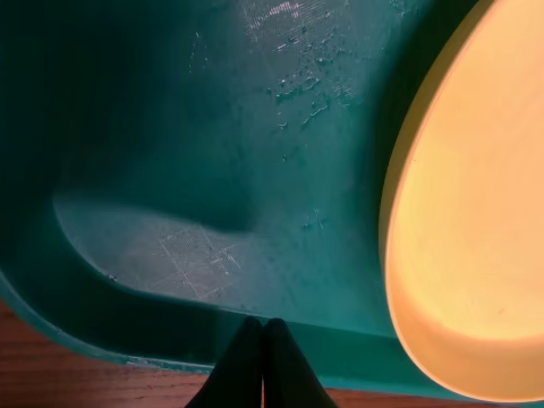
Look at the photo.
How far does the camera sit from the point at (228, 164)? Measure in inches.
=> 4.1 inches
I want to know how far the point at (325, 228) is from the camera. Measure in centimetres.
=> 11.8 centimetres
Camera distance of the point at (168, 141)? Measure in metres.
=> 0.098 metres
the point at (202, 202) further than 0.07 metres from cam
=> Yes
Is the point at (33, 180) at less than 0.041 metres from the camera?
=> No
